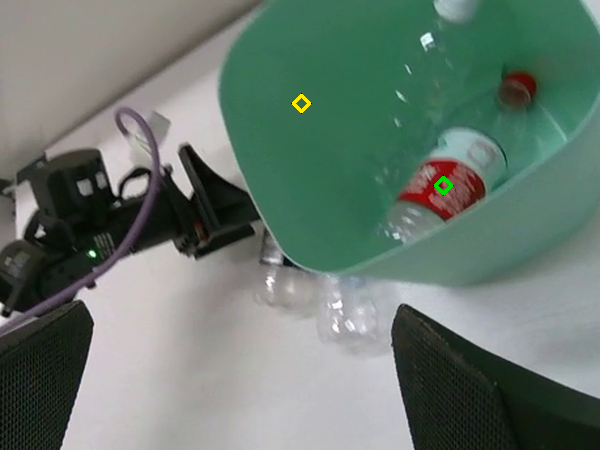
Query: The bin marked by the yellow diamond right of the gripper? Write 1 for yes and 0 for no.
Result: 1
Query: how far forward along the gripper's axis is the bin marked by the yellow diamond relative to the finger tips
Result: 278 millimeters
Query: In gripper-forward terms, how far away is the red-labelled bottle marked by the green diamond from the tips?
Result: 216 millimeters
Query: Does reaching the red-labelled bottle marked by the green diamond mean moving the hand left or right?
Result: right
